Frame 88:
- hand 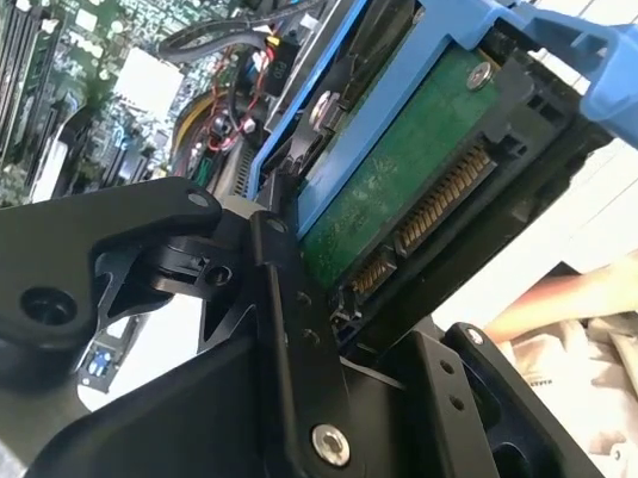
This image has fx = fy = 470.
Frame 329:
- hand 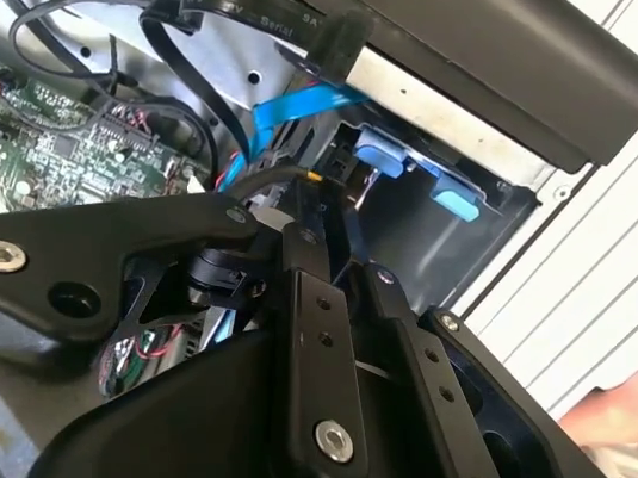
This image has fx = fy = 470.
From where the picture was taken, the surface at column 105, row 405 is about 63 millimetres away.
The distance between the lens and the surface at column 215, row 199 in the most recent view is 114 millimetres.
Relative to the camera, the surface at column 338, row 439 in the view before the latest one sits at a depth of 67 millimetres.
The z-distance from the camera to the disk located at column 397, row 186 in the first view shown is 103 millimetres.
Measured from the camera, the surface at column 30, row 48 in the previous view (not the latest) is 360 millimetres away.
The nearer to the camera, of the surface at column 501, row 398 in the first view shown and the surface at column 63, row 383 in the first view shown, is the surface at column 63, row 383 in the first view shown.
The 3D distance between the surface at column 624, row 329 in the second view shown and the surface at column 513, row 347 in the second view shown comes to 93 millimetres.
